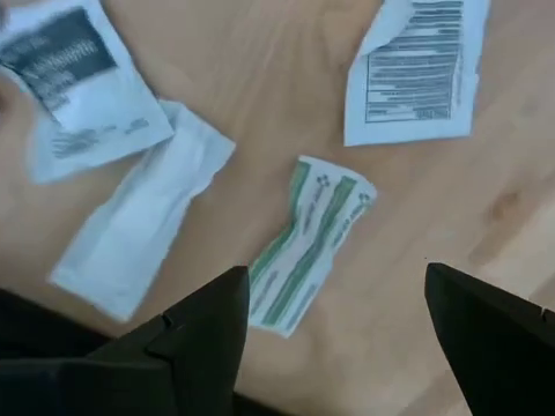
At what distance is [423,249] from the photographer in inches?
6.47

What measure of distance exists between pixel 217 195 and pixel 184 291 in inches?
1.89

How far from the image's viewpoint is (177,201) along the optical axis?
0.141 meters

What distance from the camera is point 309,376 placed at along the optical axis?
0.614 ft

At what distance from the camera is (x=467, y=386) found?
80 millimetres

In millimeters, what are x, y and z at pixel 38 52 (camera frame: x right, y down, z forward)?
(-73, -48, 118)

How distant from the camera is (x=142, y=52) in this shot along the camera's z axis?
127 mm

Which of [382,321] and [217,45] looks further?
[382,321]

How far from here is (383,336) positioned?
0.603ft

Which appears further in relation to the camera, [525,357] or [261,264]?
[261,264]

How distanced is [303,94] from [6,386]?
0.394ft

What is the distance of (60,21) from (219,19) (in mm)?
48

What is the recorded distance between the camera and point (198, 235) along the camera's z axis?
15.5cm

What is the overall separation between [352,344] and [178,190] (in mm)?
114

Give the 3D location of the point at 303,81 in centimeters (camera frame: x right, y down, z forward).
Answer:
(0.9, -4.5, 13.3)

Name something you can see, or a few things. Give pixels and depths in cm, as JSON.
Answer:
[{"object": "green-striped packet", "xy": [309, 245], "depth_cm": 15.9}, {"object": "long white strip", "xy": [141, 225], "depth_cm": 14.4}]

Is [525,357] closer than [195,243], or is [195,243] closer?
[525,357]

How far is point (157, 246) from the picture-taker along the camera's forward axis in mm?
147
